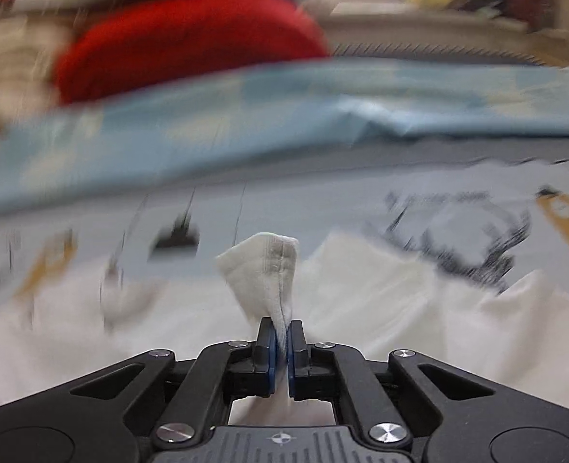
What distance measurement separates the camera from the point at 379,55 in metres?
0.974

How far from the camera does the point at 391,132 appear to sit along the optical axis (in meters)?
0.503

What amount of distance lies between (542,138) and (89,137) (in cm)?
83.7

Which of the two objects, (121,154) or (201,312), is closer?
(201,312)

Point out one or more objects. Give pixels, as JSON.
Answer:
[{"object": "white garment", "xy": [266, 267]}]

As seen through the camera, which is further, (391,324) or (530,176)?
(530,176)

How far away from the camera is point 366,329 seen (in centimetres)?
25.5

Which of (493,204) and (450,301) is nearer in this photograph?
(450,301)

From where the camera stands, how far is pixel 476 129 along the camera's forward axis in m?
0.498

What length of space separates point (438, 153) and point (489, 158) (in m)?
0.078

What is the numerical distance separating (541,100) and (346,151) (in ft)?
1.644

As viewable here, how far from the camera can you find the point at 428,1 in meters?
0.955

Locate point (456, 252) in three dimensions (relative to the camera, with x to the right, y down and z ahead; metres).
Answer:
(0.163, 0.019, 0.314)

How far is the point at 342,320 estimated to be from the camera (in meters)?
0.268

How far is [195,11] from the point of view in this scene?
22.44 inches

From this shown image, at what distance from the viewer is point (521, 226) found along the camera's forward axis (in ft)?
1.077

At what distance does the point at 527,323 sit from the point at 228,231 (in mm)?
301

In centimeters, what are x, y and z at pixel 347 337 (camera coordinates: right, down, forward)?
(4.6, 7.7, 25.3)
